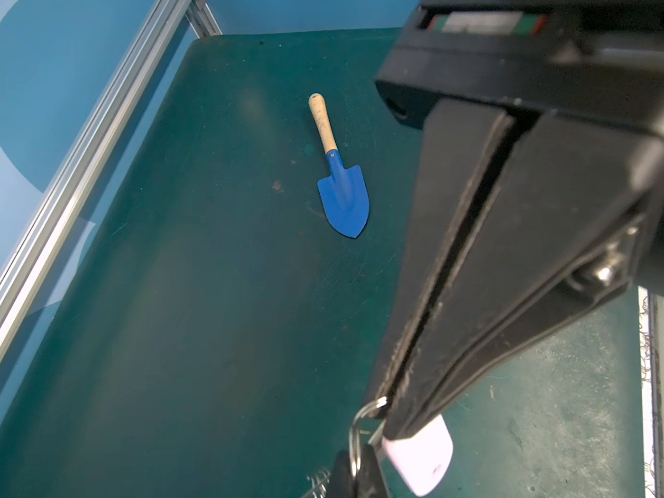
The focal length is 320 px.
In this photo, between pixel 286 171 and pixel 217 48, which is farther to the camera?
pixel 217 48

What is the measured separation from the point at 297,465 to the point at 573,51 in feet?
1.175

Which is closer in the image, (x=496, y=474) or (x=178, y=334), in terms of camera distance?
(x=496, y=474)

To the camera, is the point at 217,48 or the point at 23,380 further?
the point at 217,48

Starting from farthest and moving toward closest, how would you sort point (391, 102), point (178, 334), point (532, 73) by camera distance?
point (178, 334) → point (391, 102) → point (532, 73)

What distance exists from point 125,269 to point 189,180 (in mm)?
151

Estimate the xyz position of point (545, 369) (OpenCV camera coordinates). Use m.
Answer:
(0.210, 0.111, 0.292)

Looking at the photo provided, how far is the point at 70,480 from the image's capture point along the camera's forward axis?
0.369 metres

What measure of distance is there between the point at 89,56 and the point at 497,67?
2.018ft

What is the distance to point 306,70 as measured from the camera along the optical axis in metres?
0.552

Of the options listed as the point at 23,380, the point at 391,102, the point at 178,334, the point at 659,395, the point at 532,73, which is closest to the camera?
the point at 532,73

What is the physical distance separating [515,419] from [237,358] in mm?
303

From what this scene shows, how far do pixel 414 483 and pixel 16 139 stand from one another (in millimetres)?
581

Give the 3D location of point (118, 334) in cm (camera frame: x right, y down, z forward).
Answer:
(-28.2, 10.7, 43.5)

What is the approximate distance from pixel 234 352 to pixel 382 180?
0.898 feet

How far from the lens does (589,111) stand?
0.060 m

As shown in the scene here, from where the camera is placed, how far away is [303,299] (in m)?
0.386

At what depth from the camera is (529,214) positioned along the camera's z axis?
6.3cm

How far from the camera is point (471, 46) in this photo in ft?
0.274

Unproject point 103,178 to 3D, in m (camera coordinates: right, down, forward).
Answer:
(-0.348, -0.098, 0.524)

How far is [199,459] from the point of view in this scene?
0.341m

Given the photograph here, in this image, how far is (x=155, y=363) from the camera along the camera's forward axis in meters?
0.403

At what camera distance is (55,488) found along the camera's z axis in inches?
14.56
